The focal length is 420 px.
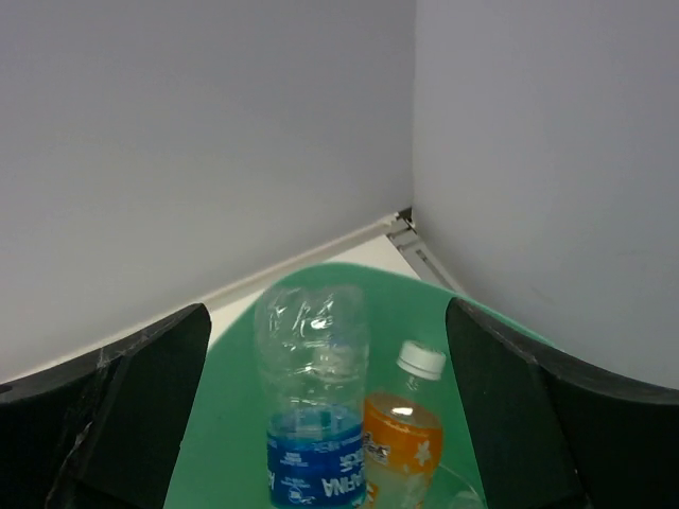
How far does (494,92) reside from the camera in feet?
1.264

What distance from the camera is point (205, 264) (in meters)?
0.535

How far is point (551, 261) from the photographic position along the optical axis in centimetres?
41.2

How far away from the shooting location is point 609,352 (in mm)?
386

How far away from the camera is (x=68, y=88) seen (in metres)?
0.350

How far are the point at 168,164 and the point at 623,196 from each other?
0.411 metres

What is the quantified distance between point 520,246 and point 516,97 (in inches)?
6.23

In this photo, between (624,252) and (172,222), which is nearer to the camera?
(624,252)

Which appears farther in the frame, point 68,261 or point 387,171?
point 387,171

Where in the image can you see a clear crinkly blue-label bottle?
[315, 424]

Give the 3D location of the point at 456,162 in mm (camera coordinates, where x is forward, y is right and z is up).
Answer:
(491, 135, 111)

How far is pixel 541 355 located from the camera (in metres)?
0.093

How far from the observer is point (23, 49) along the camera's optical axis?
32.2 centimetres

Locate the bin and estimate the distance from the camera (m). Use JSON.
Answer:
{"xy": [228, 424], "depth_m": 0.252}

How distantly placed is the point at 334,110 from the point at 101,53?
0.234 m

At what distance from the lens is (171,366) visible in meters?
0.117

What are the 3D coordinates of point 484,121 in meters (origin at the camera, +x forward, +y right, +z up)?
(0.415, 0.142, 0.136)

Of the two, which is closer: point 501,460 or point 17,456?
point 17,456

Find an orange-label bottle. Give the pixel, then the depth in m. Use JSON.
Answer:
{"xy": [403, 440], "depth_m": 0.260}

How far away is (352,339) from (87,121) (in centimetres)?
32.0
